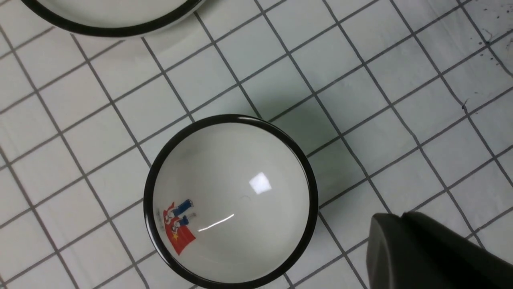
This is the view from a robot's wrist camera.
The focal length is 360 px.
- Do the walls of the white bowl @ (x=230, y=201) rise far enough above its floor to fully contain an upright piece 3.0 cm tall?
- Yes
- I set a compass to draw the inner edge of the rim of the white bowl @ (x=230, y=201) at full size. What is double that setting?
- Approximately 10.5 cm
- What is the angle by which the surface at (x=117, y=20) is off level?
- Approximately 21 degrees
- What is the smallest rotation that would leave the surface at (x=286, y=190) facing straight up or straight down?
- Approximately 55 degrees
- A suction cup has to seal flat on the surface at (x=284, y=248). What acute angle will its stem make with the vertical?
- Approximately 76 degrees
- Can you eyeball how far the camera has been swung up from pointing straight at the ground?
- Approximately 5 degrees
